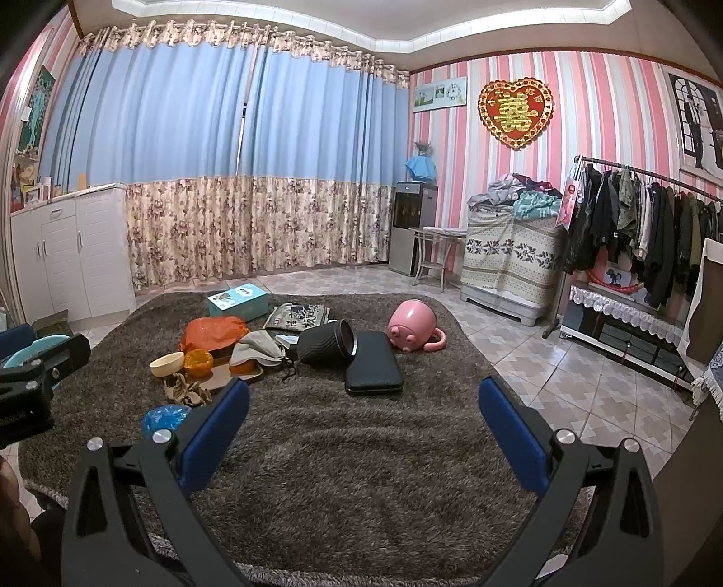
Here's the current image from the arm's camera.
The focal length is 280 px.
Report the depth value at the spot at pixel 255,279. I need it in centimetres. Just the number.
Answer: 245.6
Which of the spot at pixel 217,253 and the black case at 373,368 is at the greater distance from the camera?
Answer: spot at pixel 217,253
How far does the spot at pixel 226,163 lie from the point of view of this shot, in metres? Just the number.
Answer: 2.010
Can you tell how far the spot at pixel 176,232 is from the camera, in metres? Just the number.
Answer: 1.953
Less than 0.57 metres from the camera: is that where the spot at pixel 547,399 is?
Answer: nope
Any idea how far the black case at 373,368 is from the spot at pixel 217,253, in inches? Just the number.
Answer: 91.7
